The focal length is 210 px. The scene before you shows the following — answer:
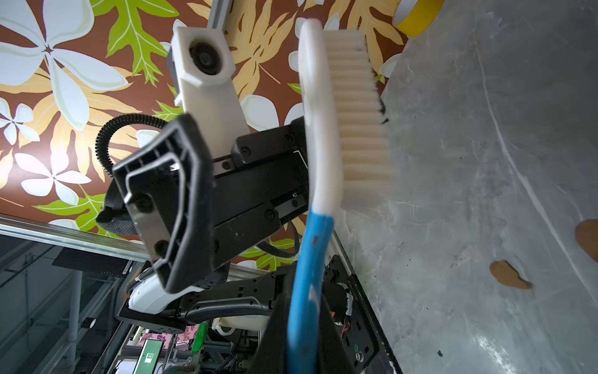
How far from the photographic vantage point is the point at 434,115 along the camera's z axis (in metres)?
0.353

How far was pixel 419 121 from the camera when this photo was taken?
0.381m

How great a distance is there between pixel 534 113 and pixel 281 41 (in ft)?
1.513

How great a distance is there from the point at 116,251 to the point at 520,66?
0.897m

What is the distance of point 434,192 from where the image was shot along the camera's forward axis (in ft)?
1.027

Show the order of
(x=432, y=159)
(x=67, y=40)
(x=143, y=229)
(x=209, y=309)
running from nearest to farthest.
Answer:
(x=143, y=229) → (x=432, y=159) → (x=209, y=309) → (x=67, y=40)

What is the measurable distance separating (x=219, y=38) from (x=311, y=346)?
0.181m

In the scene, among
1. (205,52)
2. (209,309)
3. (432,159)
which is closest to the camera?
(205,52)

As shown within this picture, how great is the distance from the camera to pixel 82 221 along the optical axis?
57.2 centimetres

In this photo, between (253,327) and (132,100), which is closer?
(253,327)

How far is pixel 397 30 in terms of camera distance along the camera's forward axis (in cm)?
52.0

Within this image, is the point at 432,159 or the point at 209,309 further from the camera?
the point at 209,309

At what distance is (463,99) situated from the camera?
310 mm

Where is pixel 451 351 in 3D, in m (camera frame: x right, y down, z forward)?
(0.173, 0.173, 0.236)

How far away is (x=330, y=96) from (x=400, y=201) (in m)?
0.337

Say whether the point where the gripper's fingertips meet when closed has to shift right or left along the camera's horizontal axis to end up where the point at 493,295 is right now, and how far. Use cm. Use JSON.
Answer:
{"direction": "right", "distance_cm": 20.2}

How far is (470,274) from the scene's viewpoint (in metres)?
0.241

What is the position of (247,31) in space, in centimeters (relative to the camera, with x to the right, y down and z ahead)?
(-11.2, -32.2, 46.9)

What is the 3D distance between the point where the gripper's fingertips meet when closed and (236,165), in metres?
0.091

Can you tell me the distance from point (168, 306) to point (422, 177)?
1.552ft

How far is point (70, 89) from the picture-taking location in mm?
455

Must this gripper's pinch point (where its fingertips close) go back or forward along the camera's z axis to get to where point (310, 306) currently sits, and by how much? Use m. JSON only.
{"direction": "back", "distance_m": 0.028}

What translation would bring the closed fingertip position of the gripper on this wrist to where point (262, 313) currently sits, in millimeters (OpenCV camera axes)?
(-59, 144, 250)

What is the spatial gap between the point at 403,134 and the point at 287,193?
0.342 meters

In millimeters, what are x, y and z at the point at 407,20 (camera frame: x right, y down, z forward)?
(226, -319, 431)

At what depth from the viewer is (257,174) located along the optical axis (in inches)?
5.90
